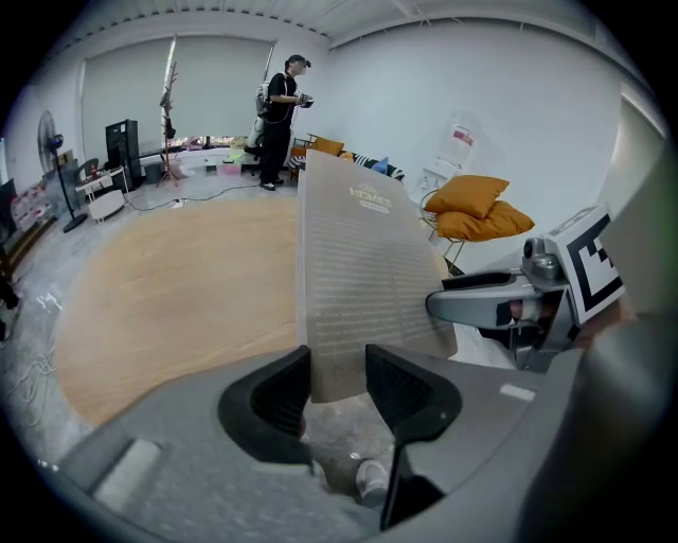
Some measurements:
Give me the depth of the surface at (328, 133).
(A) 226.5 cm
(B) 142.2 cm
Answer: A
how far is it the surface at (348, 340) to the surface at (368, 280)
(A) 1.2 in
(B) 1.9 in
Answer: B
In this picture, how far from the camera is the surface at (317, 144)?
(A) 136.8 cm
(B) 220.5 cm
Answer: B
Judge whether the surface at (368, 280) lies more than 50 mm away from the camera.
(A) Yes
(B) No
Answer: A
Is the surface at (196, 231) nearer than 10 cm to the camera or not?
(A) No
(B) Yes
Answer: A
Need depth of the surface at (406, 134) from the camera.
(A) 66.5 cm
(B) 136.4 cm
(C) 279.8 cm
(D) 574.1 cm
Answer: B
